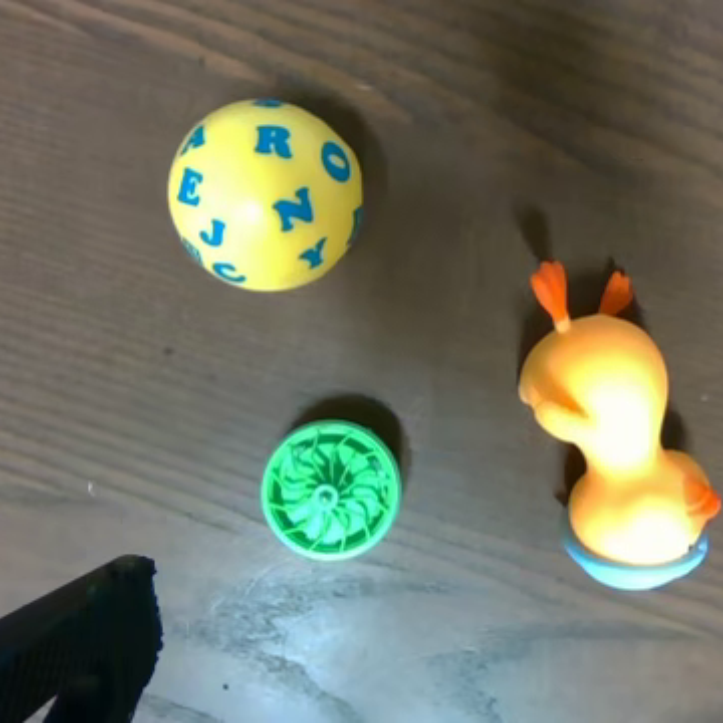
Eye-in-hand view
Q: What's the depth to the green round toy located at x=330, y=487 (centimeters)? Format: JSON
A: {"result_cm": 23.9}
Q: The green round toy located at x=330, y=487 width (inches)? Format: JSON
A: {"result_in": 2.0}
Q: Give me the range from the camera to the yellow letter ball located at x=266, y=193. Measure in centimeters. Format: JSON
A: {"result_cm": 20.3}
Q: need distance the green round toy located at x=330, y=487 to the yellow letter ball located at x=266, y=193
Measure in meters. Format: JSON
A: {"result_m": 0.106}
